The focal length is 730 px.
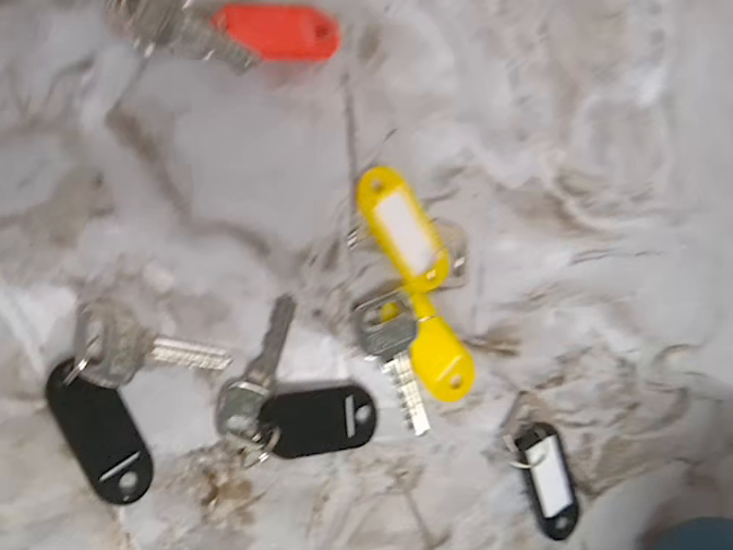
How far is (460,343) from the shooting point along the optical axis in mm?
294

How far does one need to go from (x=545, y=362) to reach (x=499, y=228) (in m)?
0.056

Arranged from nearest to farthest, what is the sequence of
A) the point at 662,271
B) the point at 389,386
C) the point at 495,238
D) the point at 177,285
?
1. the point at 177,285
2. the point at 389,386
3. the point at 495,238
4. the point at 662,271

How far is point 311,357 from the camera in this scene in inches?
10.49

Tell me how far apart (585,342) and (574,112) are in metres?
0.093

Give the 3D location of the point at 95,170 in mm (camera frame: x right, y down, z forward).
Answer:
(-90, -31, 236)

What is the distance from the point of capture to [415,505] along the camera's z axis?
0.280 metres

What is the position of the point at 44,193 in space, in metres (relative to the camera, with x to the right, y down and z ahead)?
(-0.104, -0.024, 0.227)

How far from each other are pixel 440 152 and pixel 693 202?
0.457 feet

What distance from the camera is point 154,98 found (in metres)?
0.249

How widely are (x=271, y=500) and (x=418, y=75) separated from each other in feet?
0.537

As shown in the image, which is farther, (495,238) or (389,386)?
(495,238)

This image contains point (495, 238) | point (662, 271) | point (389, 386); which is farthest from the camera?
point (662, 271)

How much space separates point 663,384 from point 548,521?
8.7 centimetres

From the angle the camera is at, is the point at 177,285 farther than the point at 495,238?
No

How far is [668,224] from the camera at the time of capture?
36.2 centimetres

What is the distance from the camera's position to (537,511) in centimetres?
30.5

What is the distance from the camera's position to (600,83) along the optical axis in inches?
13.79

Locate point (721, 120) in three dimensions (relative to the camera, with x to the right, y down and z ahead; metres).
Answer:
(0.165, -0.065, 0.386)

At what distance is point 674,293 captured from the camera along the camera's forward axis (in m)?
0.360

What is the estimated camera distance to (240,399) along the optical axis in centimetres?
25.0

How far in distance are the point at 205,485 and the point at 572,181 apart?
0.652 ft
